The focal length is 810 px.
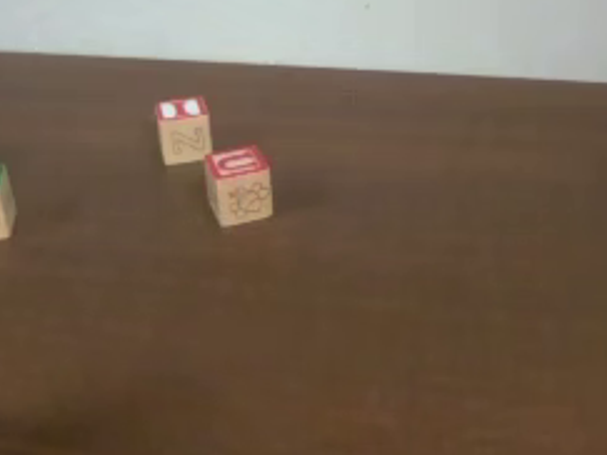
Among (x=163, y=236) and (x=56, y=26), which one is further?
(x=56, y=26)

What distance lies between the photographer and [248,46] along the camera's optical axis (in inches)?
25.01

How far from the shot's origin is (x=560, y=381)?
0.347 metres

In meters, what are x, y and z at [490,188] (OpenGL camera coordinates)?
(0.112, 0.023, -0.479)

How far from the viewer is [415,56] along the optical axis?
613mm

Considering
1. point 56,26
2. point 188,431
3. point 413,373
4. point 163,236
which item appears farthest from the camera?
point 56,26

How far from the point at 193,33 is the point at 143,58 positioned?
52mm

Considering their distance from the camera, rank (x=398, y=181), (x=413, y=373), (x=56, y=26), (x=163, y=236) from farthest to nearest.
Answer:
(x=56, y=26)
(x=398, y=181)
(x=163, y=236)
(x=413, y=373)

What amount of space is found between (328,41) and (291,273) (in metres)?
0.265

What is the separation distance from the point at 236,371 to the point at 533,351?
13.2cm

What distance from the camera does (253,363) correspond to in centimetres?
36.2

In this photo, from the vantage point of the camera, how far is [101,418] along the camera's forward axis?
338mm

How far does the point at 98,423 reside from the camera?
0.335 metres

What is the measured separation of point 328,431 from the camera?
329 mm

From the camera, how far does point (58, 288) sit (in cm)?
41.2

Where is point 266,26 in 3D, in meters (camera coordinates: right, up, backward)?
(-0.029, 0.156, -0.622)

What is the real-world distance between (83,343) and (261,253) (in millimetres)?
102

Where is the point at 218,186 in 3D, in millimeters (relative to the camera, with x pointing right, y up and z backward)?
(-45, 23, -442)

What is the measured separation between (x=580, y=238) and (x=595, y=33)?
0.703 feet

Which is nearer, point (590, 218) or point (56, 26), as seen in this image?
point (590, 218)

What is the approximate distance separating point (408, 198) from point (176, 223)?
13.4cm

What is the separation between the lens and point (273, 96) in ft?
1.956

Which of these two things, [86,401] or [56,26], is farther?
[56,26]
